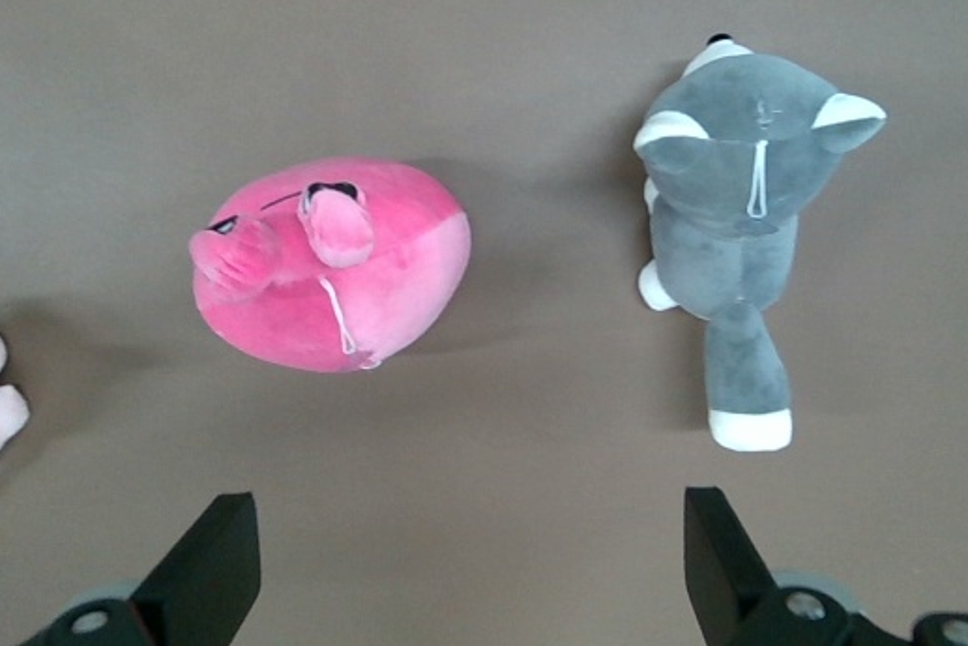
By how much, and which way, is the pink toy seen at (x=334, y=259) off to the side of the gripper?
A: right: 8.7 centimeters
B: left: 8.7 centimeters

B: left: 8.7 centimeters

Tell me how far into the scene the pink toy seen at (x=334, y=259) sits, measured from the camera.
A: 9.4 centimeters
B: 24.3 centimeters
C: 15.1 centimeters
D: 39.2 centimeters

D: 39.2 centimeters

